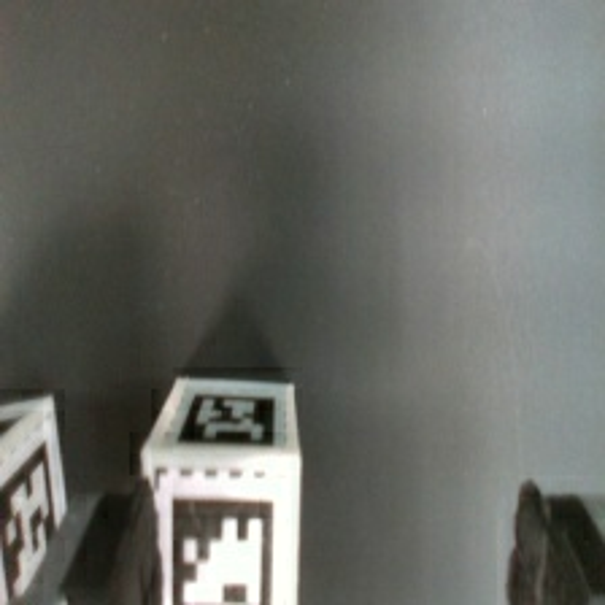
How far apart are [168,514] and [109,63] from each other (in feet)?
0.21

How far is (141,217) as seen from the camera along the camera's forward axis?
0.11 m

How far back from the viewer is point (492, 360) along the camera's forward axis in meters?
0.12

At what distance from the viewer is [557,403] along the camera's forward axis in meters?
0.12

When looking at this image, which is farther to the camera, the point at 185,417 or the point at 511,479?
the point at 511,479

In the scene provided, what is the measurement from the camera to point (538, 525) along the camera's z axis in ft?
0.25

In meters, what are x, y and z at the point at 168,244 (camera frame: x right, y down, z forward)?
(-0.035, -0.008, 0.108)

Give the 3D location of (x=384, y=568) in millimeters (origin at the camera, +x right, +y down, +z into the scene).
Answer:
(22, 43, 120)

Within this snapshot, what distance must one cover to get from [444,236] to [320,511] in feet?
0.18

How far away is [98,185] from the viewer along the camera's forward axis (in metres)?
0.11

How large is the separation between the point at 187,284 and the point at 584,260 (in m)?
0.11

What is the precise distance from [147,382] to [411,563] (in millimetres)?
78

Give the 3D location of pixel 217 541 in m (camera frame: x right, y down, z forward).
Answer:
(-0.018, 0.027, 0.084)

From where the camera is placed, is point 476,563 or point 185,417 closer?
point 185,417

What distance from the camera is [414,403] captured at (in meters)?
0.12

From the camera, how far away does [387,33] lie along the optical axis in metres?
0.11

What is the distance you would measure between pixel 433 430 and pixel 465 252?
2.9 centimetres

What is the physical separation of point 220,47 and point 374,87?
3.9 centimetres

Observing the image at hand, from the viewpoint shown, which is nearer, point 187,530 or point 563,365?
point 187,530

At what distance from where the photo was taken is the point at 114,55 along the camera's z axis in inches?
4.08

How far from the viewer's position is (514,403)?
11.9 centimetres
